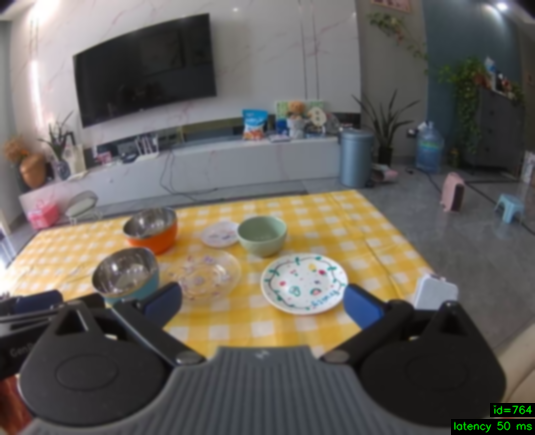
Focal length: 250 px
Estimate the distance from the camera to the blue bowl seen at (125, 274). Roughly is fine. 40 centimeters
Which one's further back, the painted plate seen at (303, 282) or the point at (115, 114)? The point at (115, 114)
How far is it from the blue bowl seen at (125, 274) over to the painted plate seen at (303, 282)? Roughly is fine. 32 centimeters
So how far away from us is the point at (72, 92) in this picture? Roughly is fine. 148 centimeters
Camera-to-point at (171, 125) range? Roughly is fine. 182 centimeters
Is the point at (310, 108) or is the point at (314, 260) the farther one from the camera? The point at (310, 108)
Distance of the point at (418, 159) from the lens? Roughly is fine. 199 centimeters
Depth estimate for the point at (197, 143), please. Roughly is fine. 189 centimeters
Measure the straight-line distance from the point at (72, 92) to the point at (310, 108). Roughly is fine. 209 centimeters
